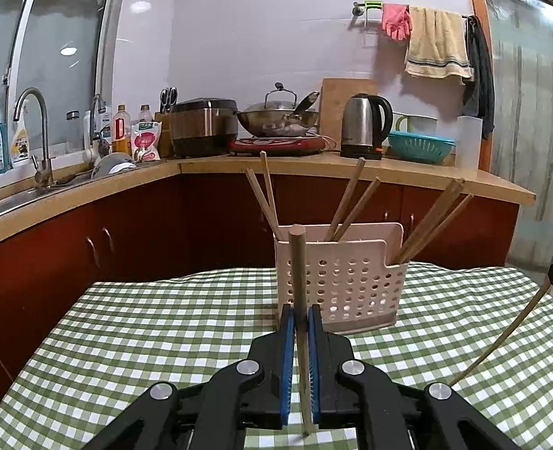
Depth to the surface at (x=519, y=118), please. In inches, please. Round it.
around 41 in
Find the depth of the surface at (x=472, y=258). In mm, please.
around 658 mm
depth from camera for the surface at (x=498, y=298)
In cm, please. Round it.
around 40 cm
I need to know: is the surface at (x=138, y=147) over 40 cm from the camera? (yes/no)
yes
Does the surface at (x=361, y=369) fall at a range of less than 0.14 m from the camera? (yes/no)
yes
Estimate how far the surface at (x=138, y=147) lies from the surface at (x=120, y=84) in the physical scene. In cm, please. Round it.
around 47 cm
